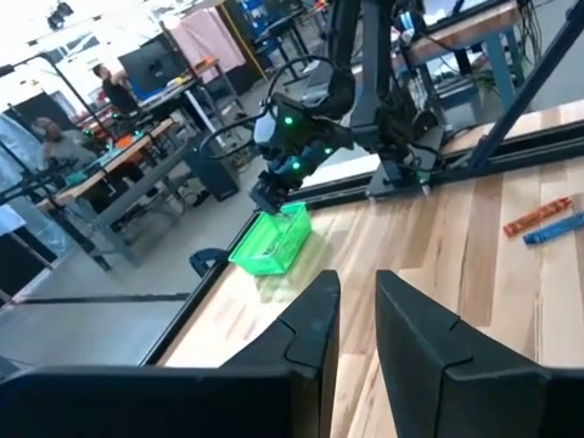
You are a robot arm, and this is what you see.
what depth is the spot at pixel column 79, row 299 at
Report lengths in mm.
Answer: around 3787 millimeters
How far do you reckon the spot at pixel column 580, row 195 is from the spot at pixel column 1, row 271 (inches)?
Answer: around 203.2 inches
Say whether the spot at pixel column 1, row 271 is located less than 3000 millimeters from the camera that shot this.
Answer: no
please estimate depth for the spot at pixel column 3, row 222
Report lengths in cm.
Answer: around 413.4 centimeters
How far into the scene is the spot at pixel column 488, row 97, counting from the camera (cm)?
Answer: around 244.4 centimeters
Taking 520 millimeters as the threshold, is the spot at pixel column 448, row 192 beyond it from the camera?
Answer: yes
